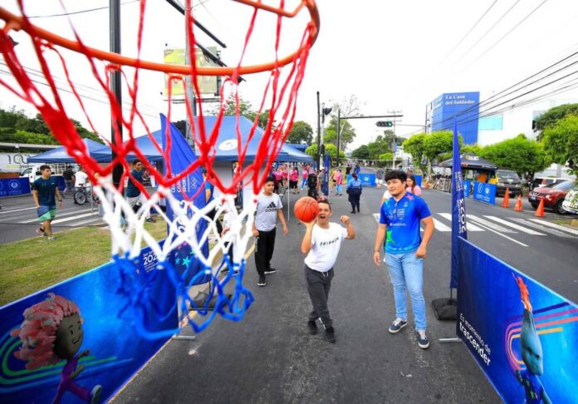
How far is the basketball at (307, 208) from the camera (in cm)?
333.8
